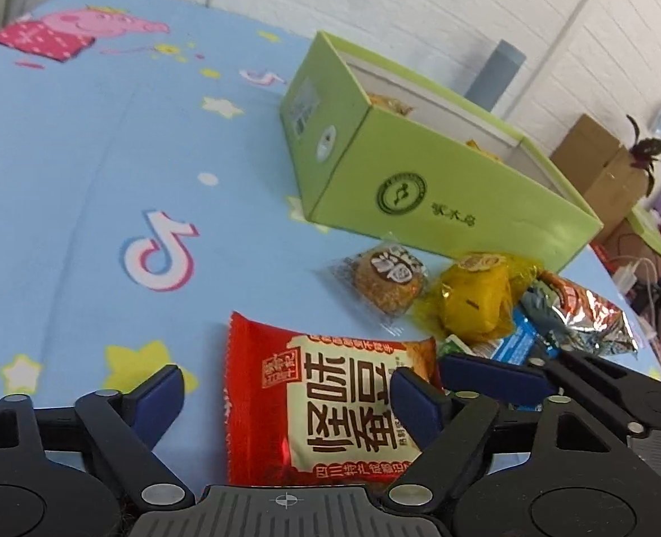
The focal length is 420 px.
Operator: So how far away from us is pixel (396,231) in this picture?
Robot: approximately 302 millimeters
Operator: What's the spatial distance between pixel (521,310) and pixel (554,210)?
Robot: approximately 96 millimeters
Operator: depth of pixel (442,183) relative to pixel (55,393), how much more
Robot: approximately 147 millimeters
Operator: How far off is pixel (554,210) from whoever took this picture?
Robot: approximately 321 millimeters
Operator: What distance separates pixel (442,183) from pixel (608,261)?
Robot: approximately 942 millimeters
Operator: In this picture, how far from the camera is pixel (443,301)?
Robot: approximately 246 millimeters
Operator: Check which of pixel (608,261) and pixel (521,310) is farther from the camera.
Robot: pixel (608,261)
